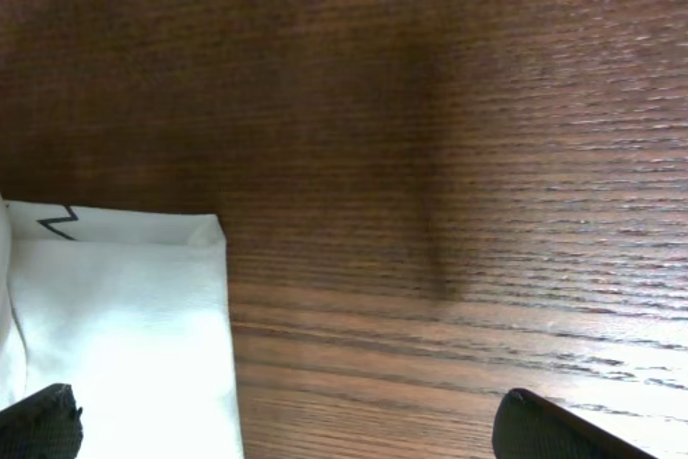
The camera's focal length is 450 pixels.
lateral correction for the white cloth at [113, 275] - left
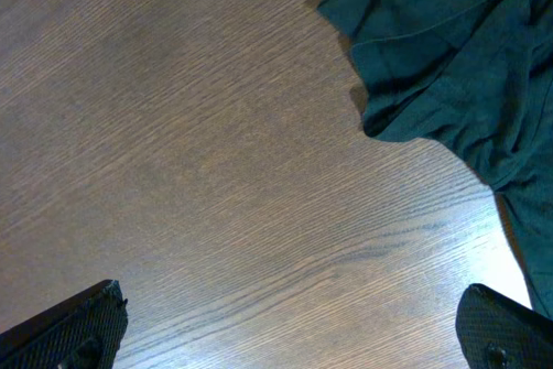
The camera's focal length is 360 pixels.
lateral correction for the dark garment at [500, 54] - right
